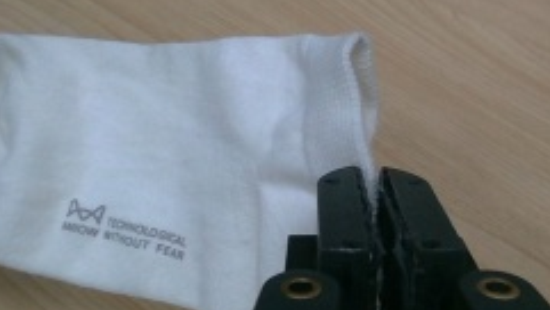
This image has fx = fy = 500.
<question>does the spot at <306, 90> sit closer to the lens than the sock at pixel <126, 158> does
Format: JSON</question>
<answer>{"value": true}</answer>
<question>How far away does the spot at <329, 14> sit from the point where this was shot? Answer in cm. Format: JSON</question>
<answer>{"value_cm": 25.6}</answer>
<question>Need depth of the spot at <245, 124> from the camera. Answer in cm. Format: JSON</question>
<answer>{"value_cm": 12.0}</answer>
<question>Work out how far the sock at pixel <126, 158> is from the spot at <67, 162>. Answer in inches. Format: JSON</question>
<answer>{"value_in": 0.8}</answer>
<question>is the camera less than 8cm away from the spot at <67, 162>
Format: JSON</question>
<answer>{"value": false}</answer>
